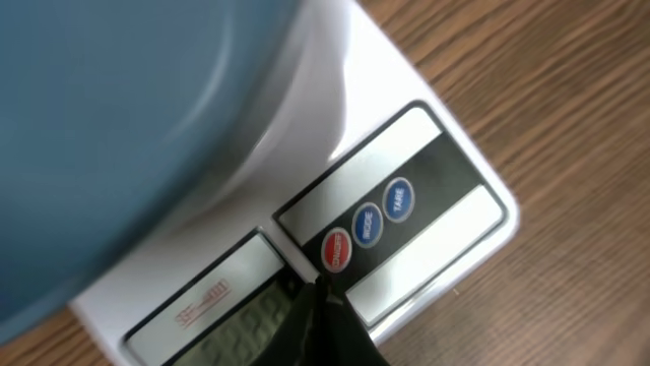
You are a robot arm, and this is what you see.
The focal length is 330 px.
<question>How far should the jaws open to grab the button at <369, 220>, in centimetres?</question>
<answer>Around 1.1 cm</answer>
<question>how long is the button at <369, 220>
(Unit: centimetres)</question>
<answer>Around 1.6 cm</answer>
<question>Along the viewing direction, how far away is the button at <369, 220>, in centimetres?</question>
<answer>Around 11.9 cm</answer>
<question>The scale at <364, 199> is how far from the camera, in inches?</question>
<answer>Around 4.7 in</answer>
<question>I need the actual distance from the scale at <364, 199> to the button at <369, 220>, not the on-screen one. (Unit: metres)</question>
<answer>Around 0.008 m</answer>
